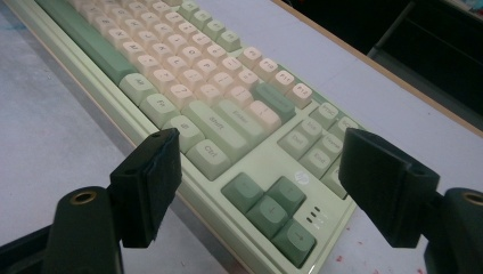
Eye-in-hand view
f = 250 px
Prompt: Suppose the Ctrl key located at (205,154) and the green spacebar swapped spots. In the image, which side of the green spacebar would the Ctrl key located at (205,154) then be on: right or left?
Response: Left

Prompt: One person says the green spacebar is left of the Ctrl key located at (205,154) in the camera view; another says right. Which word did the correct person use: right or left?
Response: Left

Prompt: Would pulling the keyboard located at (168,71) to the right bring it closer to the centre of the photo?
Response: Yes

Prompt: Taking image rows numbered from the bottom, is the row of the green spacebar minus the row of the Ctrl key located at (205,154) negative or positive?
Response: Positive

